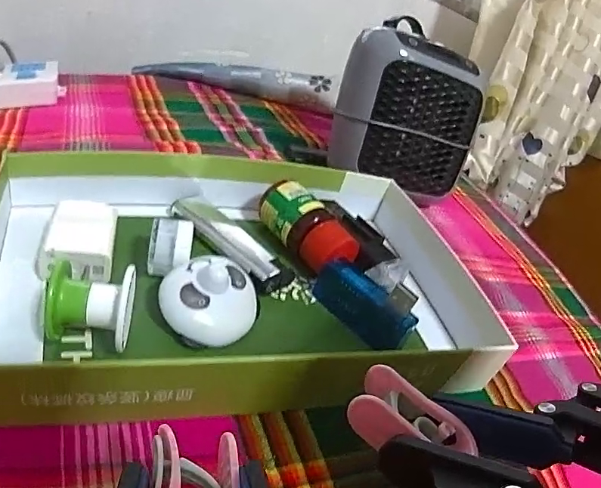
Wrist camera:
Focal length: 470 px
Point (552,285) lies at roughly 0.38 m from the camera.
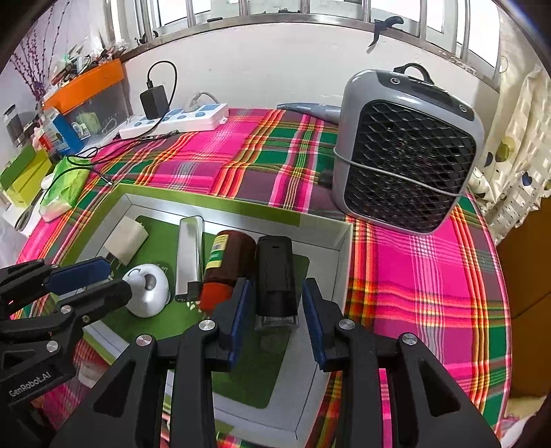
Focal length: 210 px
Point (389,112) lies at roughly 0.10 m from the camera.
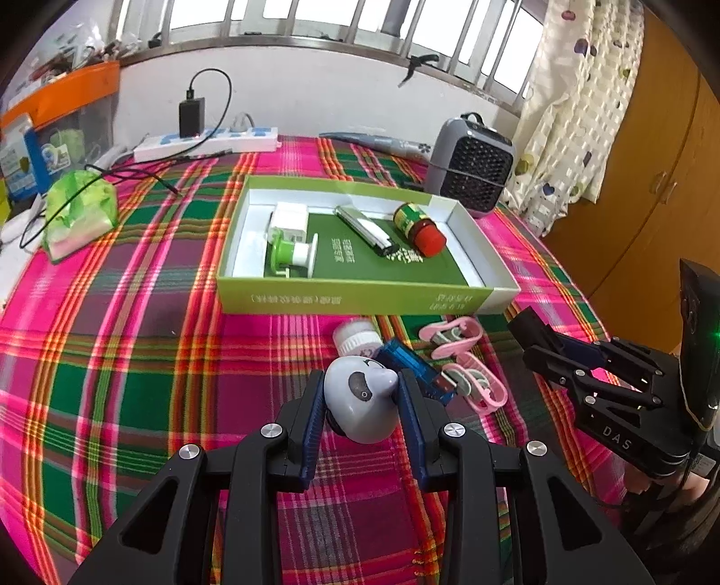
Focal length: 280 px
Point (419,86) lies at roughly 0.52 m from the camera.
